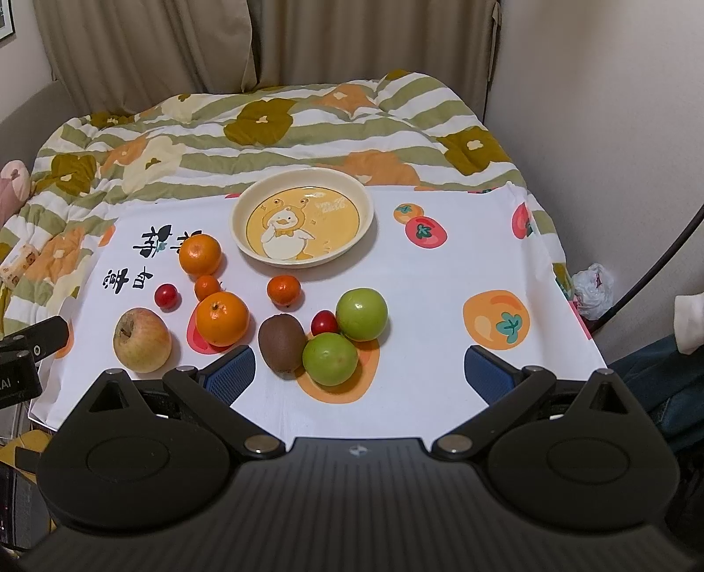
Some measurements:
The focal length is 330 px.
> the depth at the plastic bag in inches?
roughly 27.9 inches
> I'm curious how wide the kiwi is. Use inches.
roughly 2.0 inches
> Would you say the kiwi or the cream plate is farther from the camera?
the cream plate
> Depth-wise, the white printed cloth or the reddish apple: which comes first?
the reddish apple
